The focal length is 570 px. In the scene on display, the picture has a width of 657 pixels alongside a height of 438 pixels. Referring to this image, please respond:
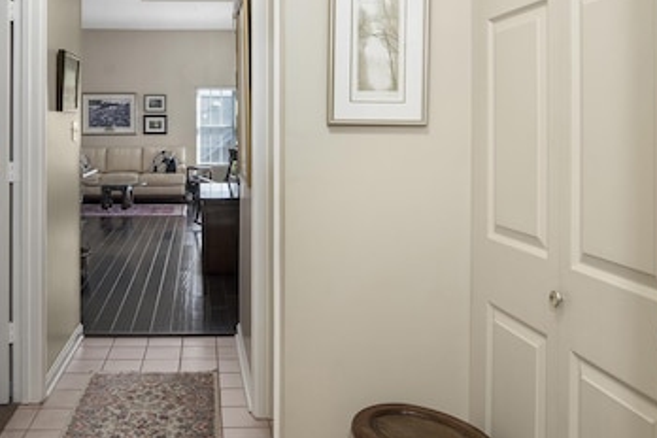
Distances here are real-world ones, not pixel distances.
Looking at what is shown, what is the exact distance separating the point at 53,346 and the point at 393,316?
6.65ft

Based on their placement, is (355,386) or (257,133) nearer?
(355,386)

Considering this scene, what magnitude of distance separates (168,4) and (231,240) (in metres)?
3.89

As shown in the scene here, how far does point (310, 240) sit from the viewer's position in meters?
1.70

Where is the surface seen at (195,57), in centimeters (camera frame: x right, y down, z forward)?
(-228, -275, 930)

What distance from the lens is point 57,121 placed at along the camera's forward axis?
2811 mm

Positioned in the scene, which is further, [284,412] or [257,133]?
[257,133]

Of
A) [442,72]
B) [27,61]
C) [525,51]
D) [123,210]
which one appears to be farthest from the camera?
[123,210]

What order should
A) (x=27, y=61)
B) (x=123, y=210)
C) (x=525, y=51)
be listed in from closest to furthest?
(x=525, y=51), (x=27, y=61), (x=123, y=210)

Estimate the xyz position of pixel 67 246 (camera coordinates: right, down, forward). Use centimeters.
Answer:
(-147, 15, 309)

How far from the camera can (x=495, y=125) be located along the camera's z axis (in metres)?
1.62

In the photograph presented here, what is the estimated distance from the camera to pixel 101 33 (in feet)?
29.4

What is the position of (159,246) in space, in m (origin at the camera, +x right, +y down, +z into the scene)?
(-1.89, 0.30, 6.25)

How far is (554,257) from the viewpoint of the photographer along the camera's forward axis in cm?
140

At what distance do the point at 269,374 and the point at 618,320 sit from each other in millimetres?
1684

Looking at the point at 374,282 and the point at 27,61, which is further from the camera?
the point at 27,61

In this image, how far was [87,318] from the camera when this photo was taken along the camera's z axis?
390 cm

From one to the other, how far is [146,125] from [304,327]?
8.39 metres

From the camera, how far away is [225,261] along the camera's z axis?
502cm

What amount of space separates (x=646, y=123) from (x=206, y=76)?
8.94 metres

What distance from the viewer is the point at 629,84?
1154 millimetres

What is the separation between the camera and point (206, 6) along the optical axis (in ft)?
24.0

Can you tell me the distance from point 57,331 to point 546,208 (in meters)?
2.58
